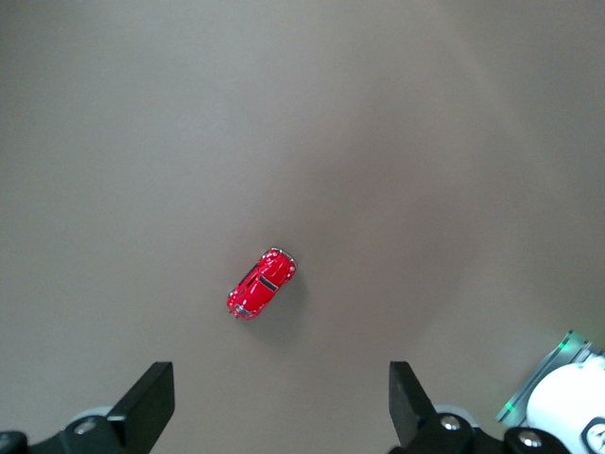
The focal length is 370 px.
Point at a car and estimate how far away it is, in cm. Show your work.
Position in the image: (276, 267)
Opposite edges: (233, 314), (288, 254)
Size in pixels = sqrt((288 - 233)^2 + (314 - 254)^2) = 81 px
Real size: about 10.5 cm
Distance = focal length * real size / size in pixels = 370 * 10.5 / 81 = 48.0 cm
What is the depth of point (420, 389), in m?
0.13
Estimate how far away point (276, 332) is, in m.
0.53
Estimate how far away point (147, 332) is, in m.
0.50
